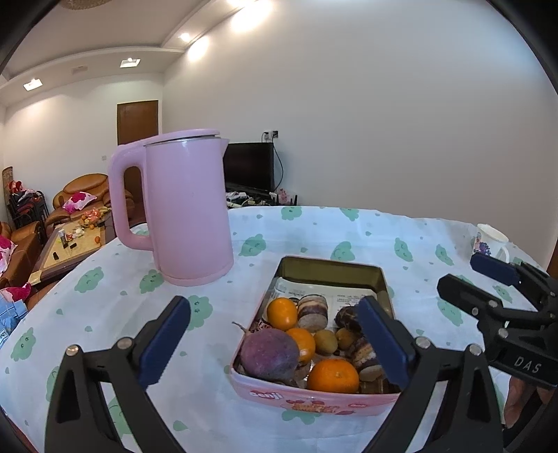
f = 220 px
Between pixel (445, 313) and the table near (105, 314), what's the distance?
Roughly 500 mm
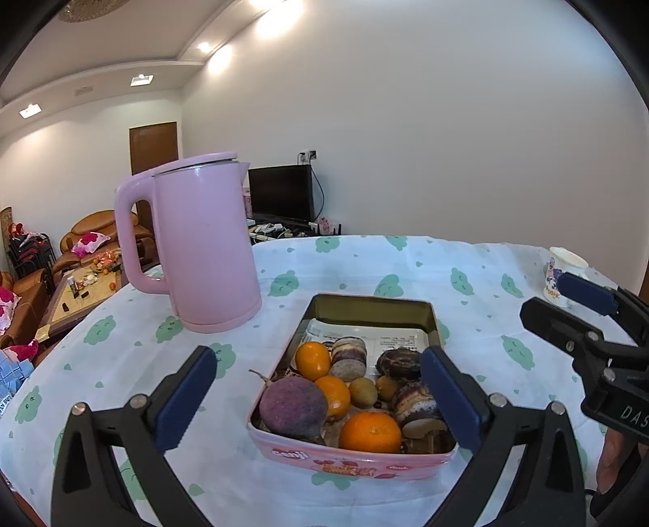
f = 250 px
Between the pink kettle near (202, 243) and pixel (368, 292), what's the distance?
Roughly 261 mm
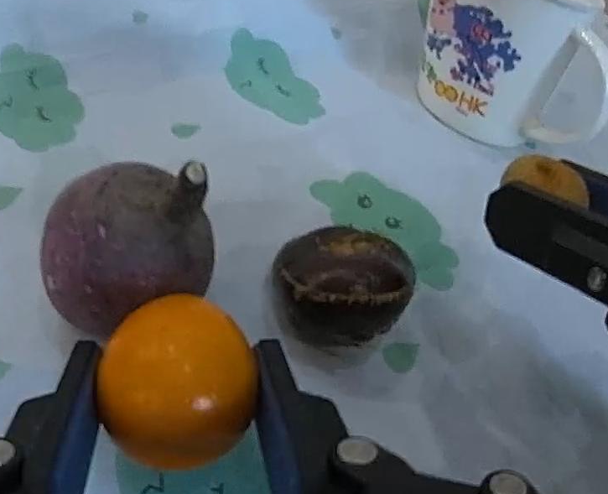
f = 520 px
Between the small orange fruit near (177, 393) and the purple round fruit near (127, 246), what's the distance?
Roughly 43 mm
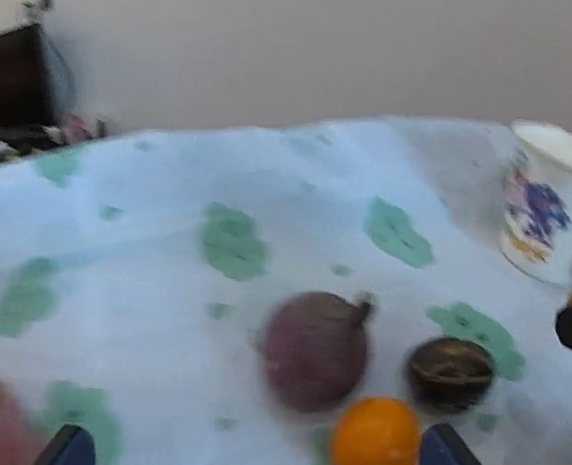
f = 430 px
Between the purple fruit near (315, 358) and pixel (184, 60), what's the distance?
Roughly 1351 mm
